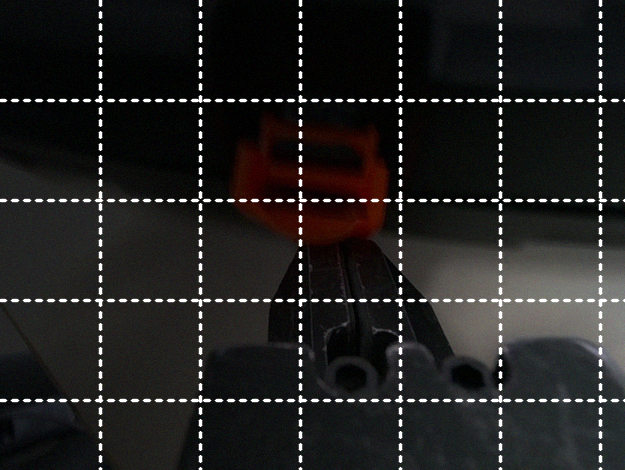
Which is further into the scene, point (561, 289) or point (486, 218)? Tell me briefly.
Point (561, 289) is deeper.

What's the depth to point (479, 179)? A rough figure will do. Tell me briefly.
The camera is 7 centimeters from point (479, 179).

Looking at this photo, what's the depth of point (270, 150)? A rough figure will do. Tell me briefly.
7 centimeters or so.

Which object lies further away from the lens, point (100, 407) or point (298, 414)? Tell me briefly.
Point (100, 407) lies farther out.

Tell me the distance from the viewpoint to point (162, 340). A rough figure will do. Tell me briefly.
10 centimeters.

